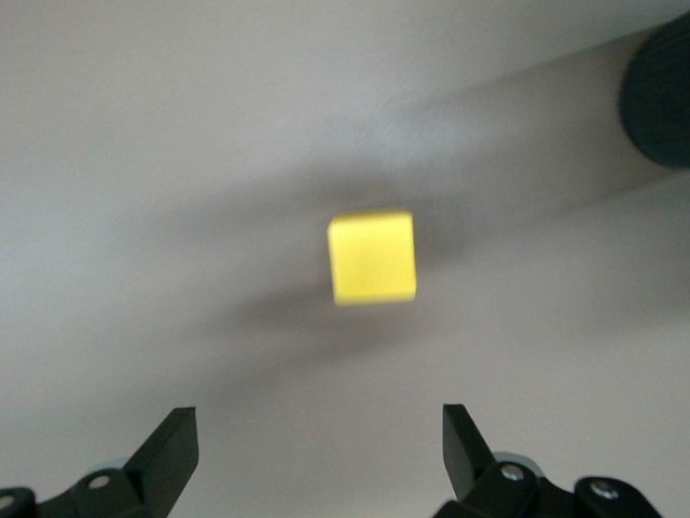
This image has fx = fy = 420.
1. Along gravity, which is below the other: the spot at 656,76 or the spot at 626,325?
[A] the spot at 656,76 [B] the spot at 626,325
[B]
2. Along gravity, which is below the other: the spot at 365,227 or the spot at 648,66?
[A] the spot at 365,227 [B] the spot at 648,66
[B]
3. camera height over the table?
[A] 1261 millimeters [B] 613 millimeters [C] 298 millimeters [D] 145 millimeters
[C]
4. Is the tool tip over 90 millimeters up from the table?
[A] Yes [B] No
[A]
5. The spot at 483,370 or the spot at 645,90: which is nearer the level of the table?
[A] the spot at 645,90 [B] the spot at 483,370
[B]
